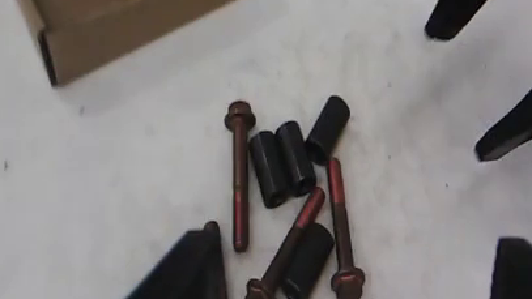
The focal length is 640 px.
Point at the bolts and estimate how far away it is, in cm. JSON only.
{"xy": [239, 178], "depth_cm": 32.5}
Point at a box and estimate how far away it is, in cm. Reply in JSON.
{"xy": [156, 1], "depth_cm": 32.9}
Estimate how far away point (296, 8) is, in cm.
38.8
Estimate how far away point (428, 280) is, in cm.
32.1
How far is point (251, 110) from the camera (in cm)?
34.8
